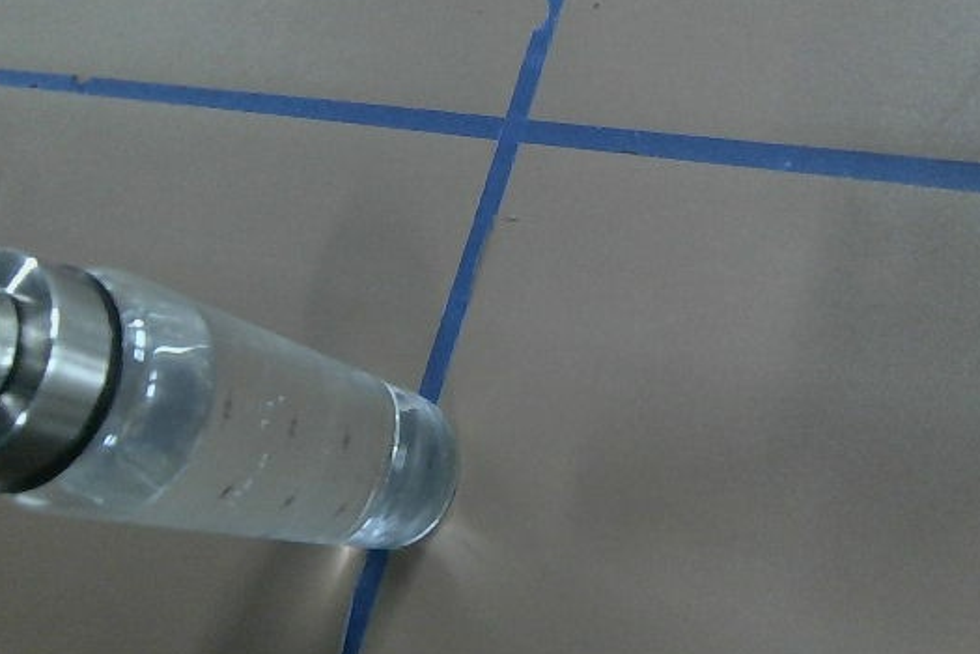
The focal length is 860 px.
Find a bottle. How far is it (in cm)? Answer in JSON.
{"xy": [140, 406], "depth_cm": 19.7}
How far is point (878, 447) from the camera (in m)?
0.273
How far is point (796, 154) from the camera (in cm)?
30.7
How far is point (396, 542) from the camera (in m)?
0.311
